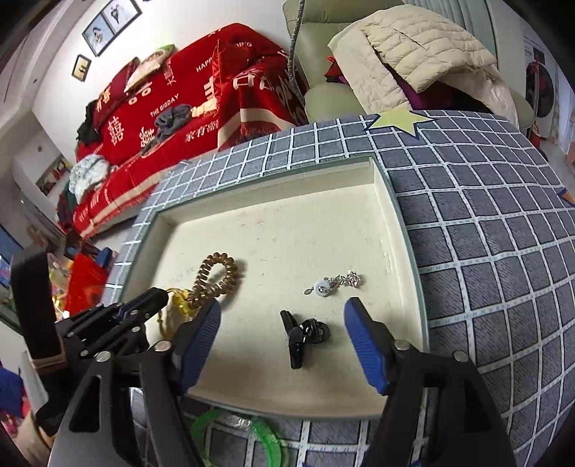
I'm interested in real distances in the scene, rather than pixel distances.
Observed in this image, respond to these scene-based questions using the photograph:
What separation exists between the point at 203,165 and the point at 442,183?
0.39m

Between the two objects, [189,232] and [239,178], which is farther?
[239,178]

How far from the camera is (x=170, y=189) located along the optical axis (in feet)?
1.27

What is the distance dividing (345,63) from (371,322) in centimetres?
71.5

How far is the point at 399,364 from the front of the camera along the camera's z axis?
0.216 ft

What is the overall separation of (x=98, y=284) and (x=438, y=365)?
0.67 metres

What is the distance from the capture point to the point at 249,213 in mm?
250

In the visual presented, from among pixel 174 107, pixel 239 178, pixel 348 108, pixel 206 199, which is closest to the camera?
pixel 206 199

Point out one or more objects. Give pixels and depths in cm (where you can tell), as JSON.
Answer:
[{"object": "yellow star", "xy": [394, 120], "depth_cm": 26.9}, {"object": "green ring", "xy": [259, 437]}, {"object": "small silver charm", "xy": [332, 286], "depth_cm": 16.4}, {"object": "grey cloth", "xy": [485, 252]}, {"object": "black clip", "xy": [300, 334], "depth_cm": 13.6}]

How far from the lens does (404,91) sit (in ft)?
1.22

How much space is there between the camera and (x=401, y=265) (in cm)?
14.1

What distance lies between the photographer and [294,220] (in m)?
0.22

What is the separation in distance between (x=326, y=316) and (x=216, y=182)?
270 millimetres

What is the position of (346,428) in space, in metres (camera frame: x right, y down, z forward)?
(0.043, 0.119, 0.103)

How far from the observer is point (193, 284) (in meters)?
0.22

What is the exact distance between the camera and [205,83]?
110.4cm

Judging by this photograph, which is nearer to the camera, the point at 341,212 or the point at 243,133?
the point at 341,212

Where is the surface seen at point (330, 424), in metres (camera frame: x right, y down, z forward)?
(0.033, 0.118, 0.108)
